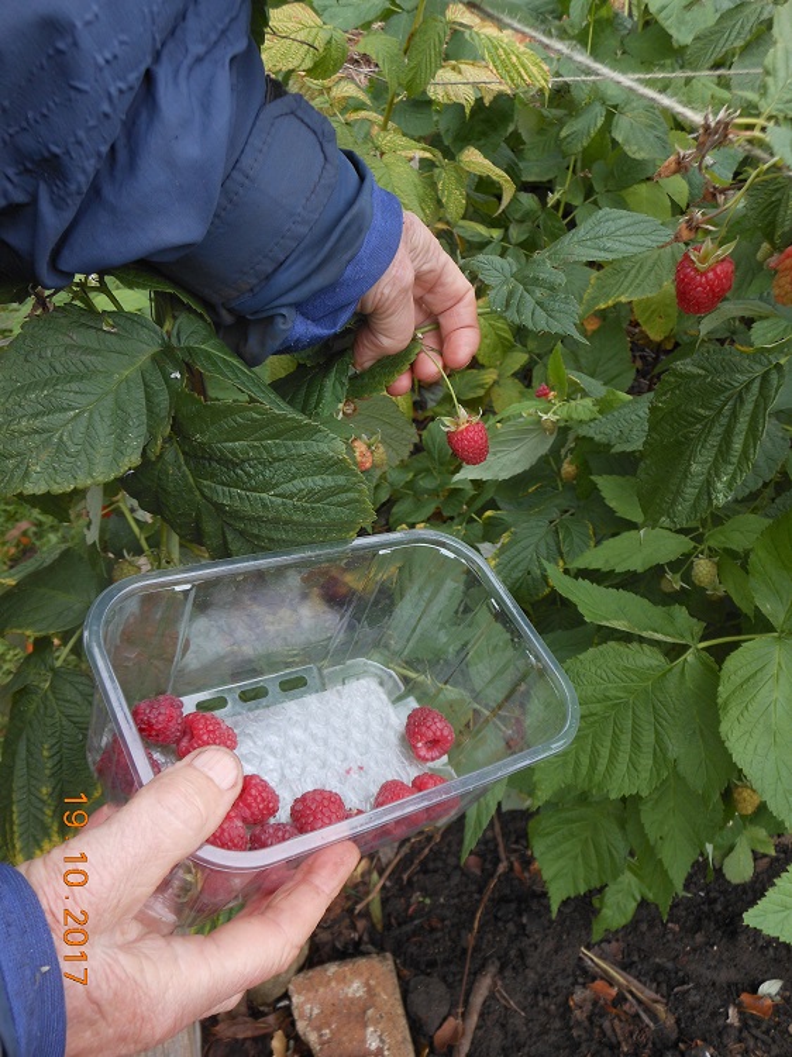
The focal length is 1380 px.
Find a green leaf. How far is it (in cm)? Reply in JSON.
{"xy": [251, 479], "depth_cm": 55.4}
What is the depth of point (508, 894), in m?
0.89
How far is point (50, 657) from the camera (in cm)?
64.5
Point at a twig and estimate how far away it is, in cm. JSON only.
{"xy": [481, 909], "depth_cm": 87.6}
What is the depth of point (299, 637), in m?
0.69
